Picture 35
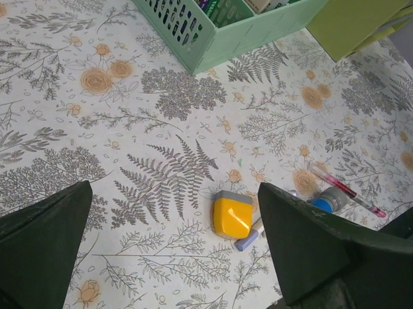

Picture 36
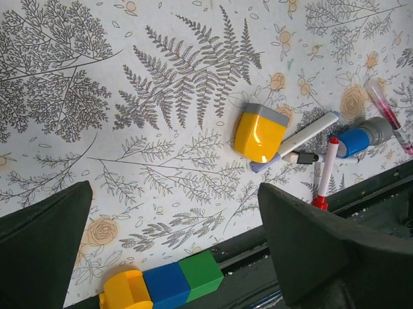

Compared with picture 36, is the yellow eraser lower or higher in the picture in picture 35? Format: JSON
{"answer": "lower"}
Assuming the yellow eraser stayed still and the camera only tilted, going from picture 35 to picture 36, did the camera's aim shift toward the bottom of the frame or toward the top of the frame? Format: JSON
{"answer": "toward the bottom of the frame"}
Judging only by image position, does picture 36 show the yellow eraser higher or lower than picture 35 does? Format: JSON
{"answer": "higher"}
